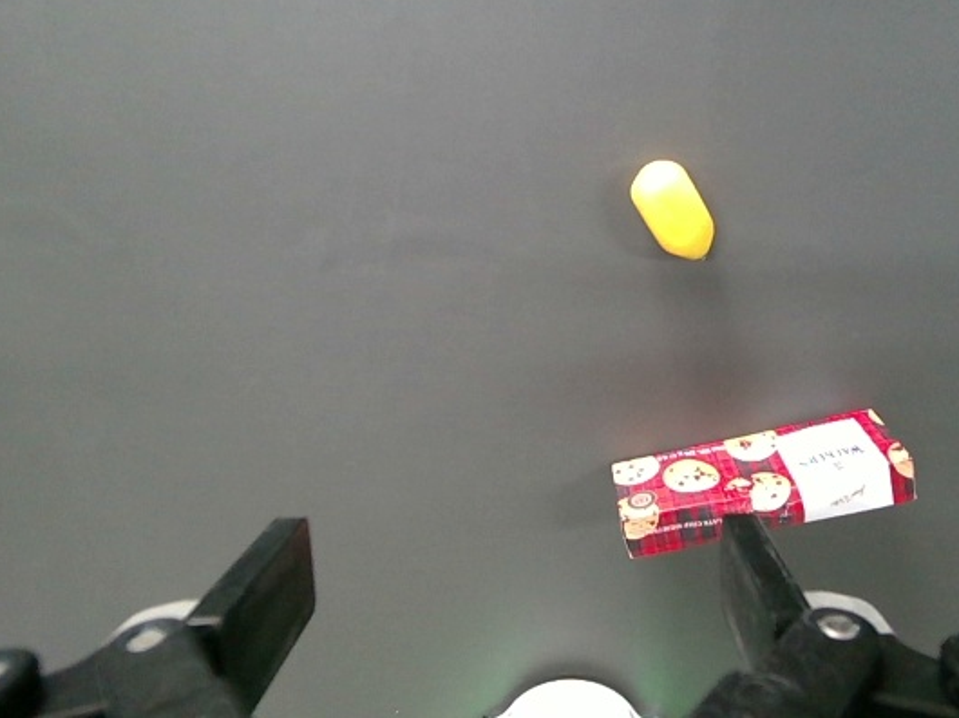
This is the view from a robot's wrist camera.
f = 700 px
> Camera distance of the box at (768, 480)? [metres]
Around 0.568 m.
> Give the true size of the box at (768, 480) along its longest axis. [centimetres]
Somewhere around 24.0 cm.
